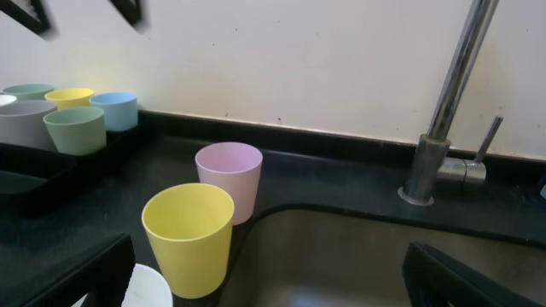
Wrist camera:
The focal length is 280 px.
How far away does the pink cup located at [229, 179] sit from the point where this was shot, in inches? No need to be exact.
Answer: 12
Measure the white cup located at [149, 286] to the faucet located at [444, 111], straight line. Measure in inches. No need to be exact.
Answer: 14
What's the camera depth reading for the faucet located at [444, 111], in inches? No need to be exact.
Answer: 13
Find the distance between the blue cup located at [113, 109] and the camera. Measure in inches. No need to be exact.
Answer: 18
